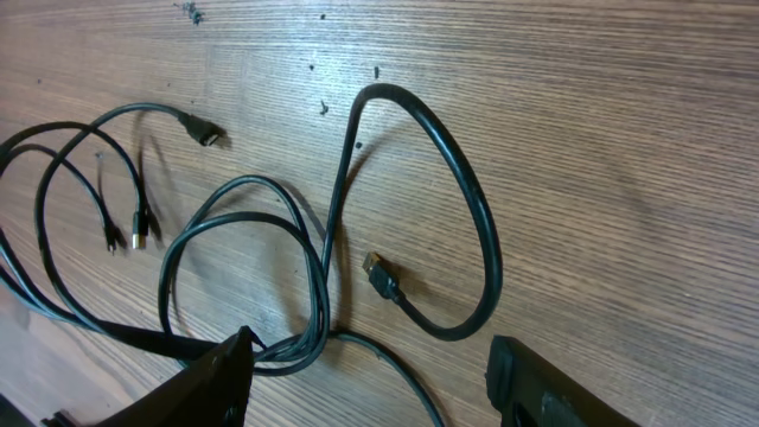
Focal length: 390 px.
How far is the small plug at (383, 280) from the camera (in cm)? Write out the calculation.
Real size ≈ 3.4 cm
Endpoints: (367, 253), (396, 301)
Size in the image = √((396 − 367)² + (301 − 253)²) = 56 px
Depth = focal length × real size / size in the image = 390 × 3.4 / 56 = 23.7 cm
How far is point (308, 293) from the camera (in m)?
0.270
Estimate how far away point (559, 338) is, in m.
0.199
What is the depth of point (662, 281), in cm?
17.5
